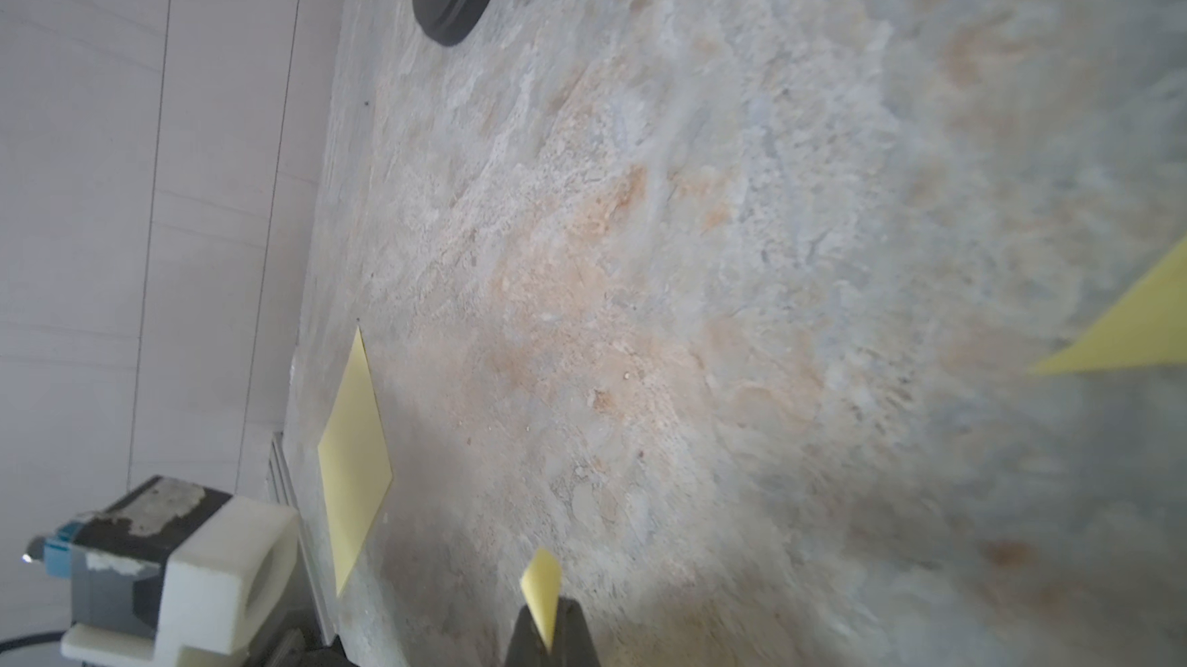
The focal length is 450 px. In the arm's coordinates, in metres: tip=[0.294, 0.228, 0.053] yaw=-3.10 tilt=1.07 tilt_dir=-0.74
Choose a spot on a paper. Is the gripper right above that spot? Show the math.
Paper: at (544, 583)
Going straight down, the gripper lands at: (675, 590)
Error right in the picture ≈ 0.000 m
Error up in the picture ≈ 0.008 m
Picture right, in the arm's axes = (cos(yaw), sin(yaw)) = (cos(-3.10), sin(-3.10)) = (-0.999, -0.042)
Picture up, in the arm's axes = (-sin(yaw), cos(yaw)) = (0.042, -0.999)
Move = error right × picture right + error up × picture up = 0.000 × (-0.999, -0.042) + 0.008 × (0.042, -0.999) = (0.000, -0.008) m
New position = tip + move = (0.294, 0.228) + (0.000, -0.008) = (0.294, 0.220) m
Distance to move = √(0.000² + (-0.008)²) = 0.008 m
Lined up (within 0.02 m)? 0.008 < 0.02, so yes
